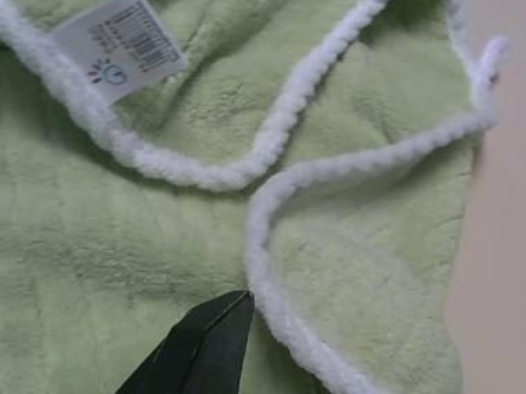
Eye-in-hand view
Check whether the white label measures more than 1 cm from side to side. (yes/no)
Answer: Yes
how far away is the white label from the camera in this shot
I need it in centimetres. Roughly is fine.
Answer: 14 cm
